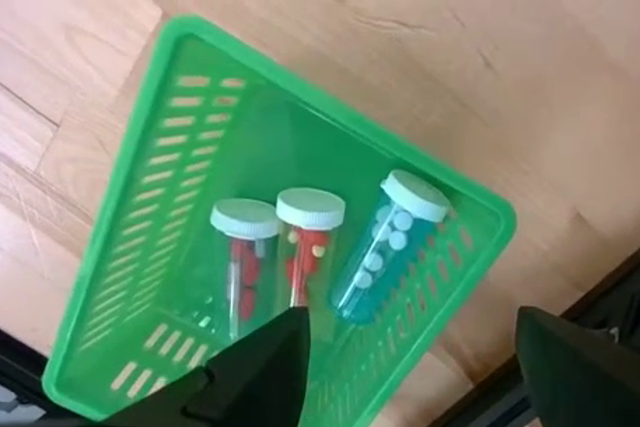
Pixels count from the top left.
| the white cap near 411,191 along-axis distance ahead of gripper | 7 centimeters |
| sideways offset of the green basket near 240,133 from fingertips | 7 centimeters left |
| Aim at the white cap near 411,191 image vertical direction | Up |
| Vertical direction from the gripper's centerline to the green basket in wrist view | Up |
